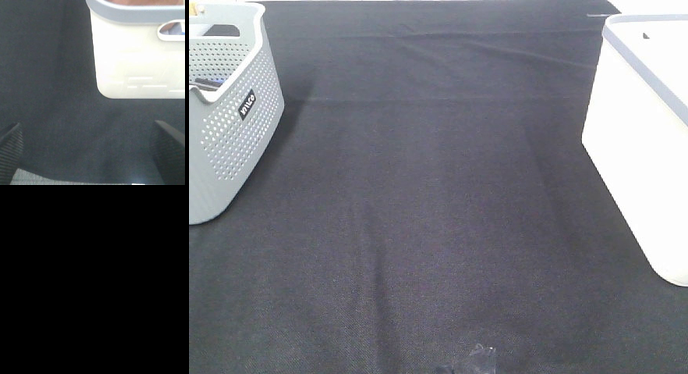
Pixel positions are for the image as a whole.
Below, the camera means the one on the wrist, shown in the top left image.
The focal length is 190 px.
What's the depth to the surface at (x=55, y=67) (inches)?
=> 16.7
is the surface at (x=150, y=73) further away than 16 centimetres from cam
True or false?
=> True.
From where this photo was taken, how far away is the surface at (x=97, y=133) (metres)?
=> 0.344
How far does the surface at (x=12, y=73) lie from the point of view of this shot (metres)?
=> 0.413
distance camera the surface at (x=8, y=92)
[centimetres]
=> 38.7
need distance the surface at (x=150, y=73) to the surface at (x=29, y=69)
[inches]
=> 10.2
